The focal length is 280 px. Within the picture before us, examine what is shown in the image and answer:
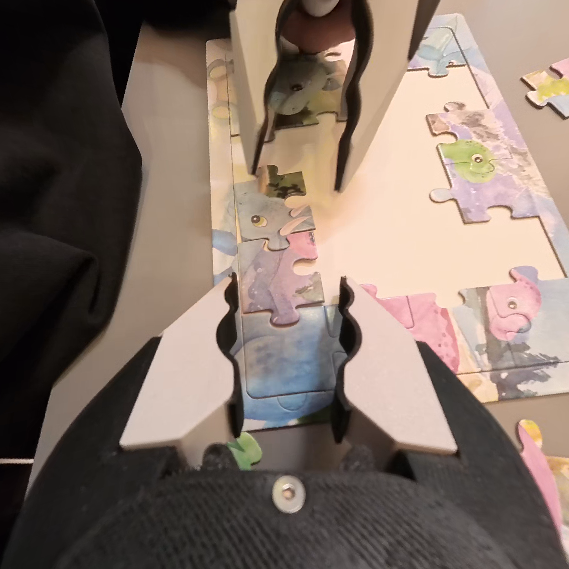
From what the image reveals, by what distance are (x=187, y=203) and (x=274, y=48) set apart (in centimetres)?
9.8

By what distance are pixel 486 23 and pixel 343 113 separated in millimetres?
157

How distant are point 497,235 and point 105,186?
0.243m

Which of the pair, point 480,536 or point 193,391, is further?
point 193,391

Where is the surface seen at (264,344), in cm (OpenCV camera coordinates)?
(-1.1, 3.4, 15.1)

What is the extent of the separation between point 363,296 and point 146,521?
9.5 cm

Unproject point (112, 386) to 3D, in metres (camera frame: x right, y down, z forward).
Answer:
(-0.046, 0.028, 0.073)

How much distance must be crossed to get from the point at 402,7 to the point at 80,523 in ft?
0.672

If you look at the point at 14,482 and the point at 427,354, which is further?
the point at 14,482

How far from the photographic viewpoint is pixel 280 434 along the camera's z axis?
0.134 m

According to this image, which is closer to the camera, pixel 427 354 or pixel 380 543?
pixel 380 543

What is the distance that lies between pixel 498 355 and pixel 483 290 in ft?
0.121

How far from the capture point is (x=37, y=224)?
154mm

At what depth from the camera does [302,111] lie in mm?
215

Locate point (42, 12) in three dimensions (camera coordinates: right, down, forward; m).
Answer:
(-0.132, -0.147, 0.165)

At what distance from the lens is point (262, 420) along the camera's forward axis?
0.137 metres

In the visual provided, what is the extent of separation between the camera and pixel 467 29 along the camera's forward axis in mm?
241

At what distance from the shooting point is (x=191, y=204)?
0.620 feet

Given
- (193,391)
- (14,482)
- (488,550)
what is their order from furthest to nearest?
1. (14,482)
2. (193,391)
3. (488,550)

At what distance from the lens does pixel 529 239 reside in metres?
0.168

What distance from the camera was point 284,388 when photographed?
0.142 metres

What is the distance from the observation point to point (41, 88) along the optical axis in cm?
16.7

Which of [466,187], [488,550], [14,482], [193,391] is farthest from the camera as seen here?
[466,187]
